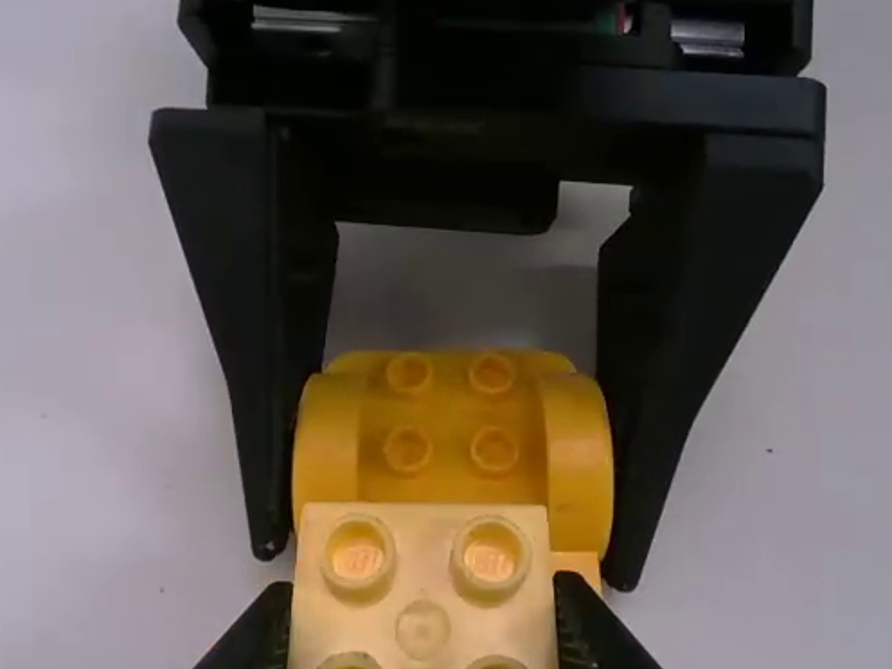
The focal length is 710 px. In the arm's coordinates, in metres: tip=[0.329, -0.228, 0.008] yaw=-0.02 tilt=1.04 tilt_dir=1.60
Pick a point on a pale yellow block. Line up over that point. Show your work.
Pale yellow block: at (423, 632)
Where the gripper would land: (423, 617)
Error right in the image ≈ 0.001 m
Error up in the image ≈ -0.004 m
Image right, in the arm's axes = (cos(yaw), sin(yaw)) = (cos(-0.02), sin(-0.02)) = (1.000, -0.020)
Image up, in the arm's axes = (-sin(yaw), cos(yaw)) = (0.020, 1.000)
Move = error right × image right + error up × image up = 0.001 × (1.000, -0.020) + (-0.004) × (0.020, 1.000) = (0.001, -0.004) m
Goal = tip + move = (0.329, -0.228) + (0.001, -0.004) = (0.330, -0.232) m
Length of the move = √(0.001² + (-0.004)²) = 0.004 m
Lined up before moving (within 0.02 m)? 0.004 < 0.02, so yes
